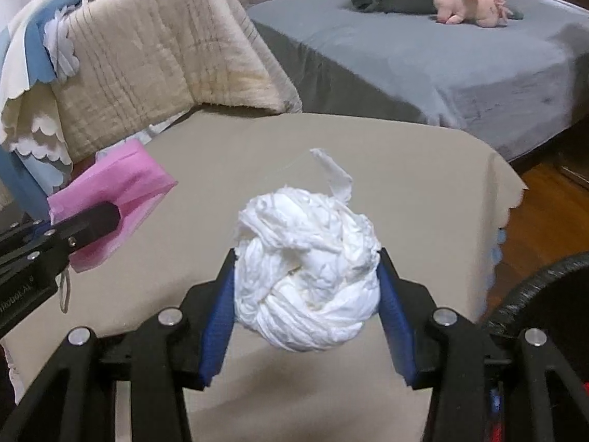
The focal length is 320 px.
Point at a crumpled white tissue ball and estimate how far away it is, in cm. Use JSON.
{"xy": [306, 275], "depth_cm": 10.1}
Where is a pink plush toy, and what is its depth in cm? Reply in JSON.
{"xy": [467, 5], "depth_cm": 95.6}
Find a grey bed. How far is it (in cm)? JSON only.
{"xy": [436, 62], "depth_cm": 71.1}
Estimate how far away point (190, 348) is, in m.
0.069
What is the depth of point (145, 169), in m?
0.173
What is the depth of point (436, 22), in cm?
104.2
